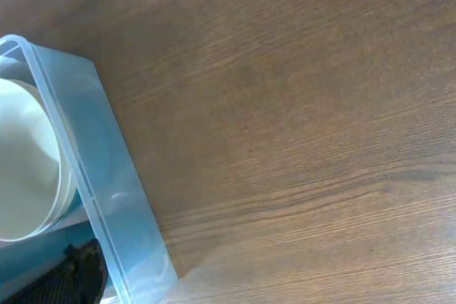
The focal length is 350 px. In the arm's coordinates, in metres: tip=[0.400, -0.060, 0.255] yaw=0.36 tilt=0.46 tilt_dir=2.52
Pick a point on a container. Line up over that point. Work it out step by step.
Container: pixel (12, 60)
Where the gripper would land: (343, 153)
Offset right in the image ≈ -0.324 m
Offset up in the image ≈ 0.091 m
Image right, in the arm's axes = (cos(yaw), sin(yaw)) = (cos(0.36), sin(0.36)) = (0.936, 0.352)
Image up, in the arm's axes = (-sin(yaw), cos(yaw)) = (-0.352, 0.936)
Move = offset right × image right + offset up × image up = -0.324 × (0.936, 0.352) + 0.091 × (-0.352, 0.936) = (-0.335, -0.029) m
Target = tip + move = (0.400, -0.060) + (-0.335, -0.029) = (0.065, -0.089) m
Distance to move = √((-0.335)² + (-0.029)²) = 0.336 m
Lined up before moving (within 0.02 m)? 0.336 ≥ 0.02, so no
